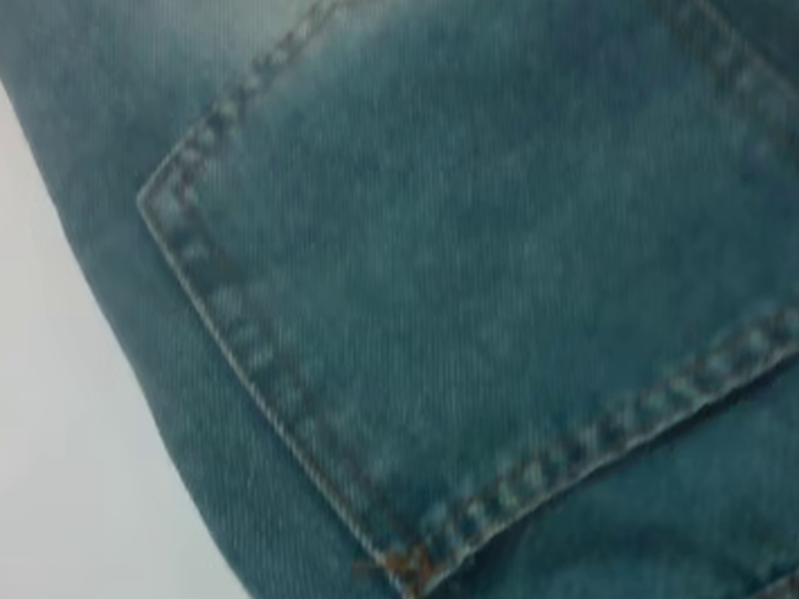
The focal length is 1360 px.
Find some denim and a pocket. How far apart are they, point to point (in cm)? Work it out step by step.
Denim: pixel (651, 350), depth ≈ 26.6 cm
Pocket: pixel (512, 215), depth ≈ 28.4 cm
Gap across the image ≈ 4.0 cm
Depth gap = 28.4 - 26.6 = 1.8 cm
Total distance = √(gap across the image² + depth gap²) = √(4.0² + 1.8²) = 4.4 cm
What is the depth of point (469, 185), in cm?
28.8
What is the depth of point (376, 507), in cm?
26.9
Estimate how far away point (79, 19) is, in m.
0.328
